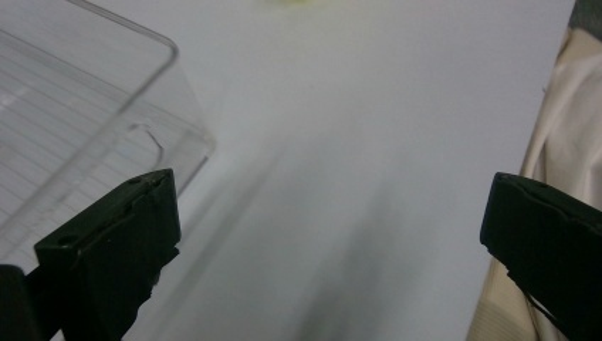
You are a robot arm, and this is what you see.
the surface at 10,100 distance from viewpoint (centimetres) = 22
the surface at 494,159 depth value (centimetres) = 20
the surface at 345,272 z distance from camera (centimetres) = 17
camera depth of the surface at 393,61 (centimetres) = 24
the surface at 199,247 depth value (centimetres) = 18
